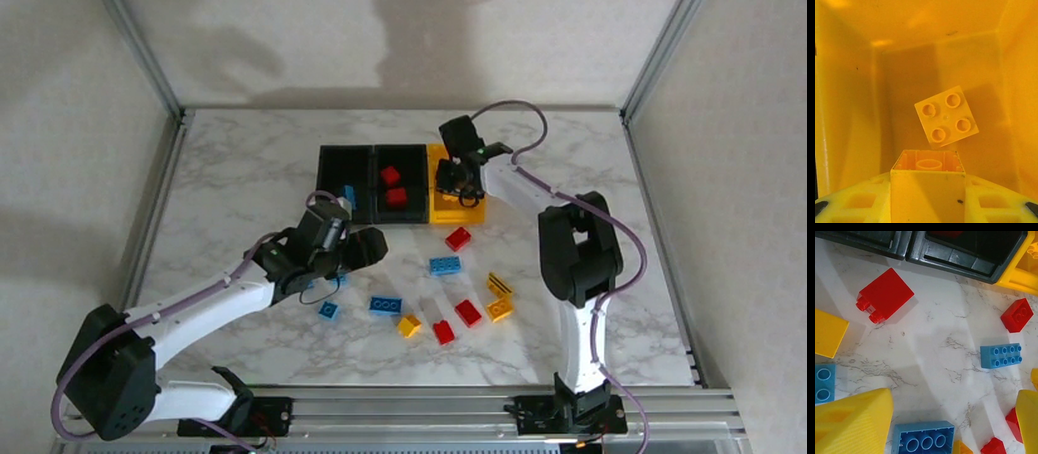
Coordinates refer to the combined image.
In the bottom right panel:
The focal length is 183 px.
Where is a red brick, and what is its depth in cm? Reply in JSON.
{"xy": [884, 295], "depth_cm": 16.2}
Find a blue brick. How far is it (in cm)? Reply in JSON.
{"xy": [1002, 356], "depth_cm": 25.6}
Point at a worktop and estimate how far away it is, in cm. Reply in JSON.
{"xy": [944, 338], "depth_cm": 22.9}
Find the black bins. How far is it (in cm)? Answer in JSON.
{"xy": [963, 266], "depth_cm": 20.6}
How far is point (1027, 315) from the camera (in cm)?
28.4
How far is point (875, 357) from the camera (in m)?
0.185
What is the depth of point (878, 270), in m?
0.189
